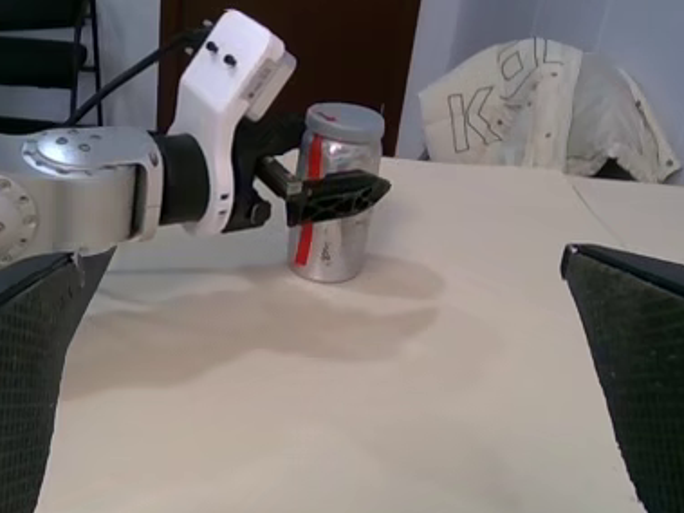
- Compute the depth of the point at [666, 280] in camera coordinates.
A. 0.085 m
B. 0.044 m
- A
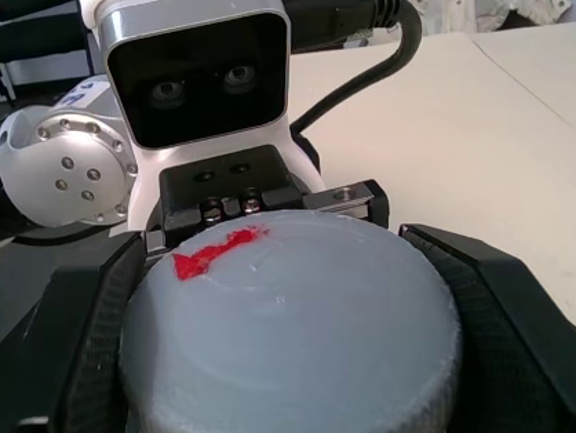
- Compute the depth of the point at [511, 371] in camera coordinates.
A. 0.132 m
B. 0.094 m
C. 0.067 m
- C
